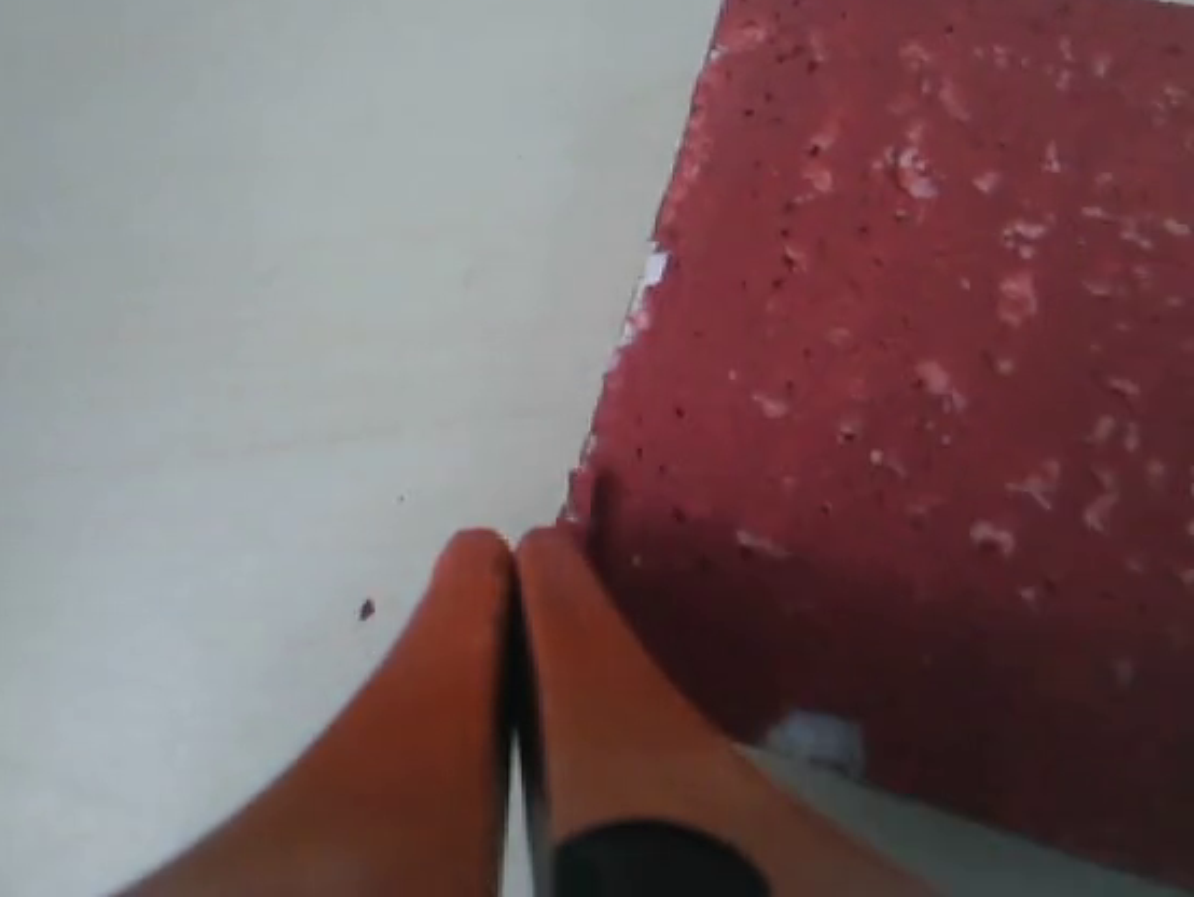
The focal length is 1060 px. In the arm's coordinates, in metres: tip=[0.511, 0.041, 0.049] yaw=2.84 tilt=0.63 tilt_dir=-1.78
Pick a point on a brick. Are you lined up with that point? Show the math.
Brick: pixel (917, 356)
Where the gripper would land, going straight down: (538, 616)
Offset right in the image ≈ 0.050 m
Offset up in the image ≈ 0.031 m
Image right, in the arm's axes = (cos(yaw), sin(yaw)) = (cos(2.84), sin(2.84)) = (-0.955, 0.297)
Image up, in the arm's axes = (-sin(yaw), cos(yaw)) = (-0.297, -0.955)
Move = offset right * image right + offset up * image up = 0.050 * (-0.955, 0.297) + 0.031 * (-0.297, -0.955) = (-0.057, -0.015) m
Target = tip + move = (0.511, 0.041) + (-0.057, -0.015) = (0.454, 0.026) m
Length of the move = sqrt((-0.057)^2 + (-0.015)^2) = 0.059 m
Lined up (within 0.02 m)? 0.059 >= 0.02, so no
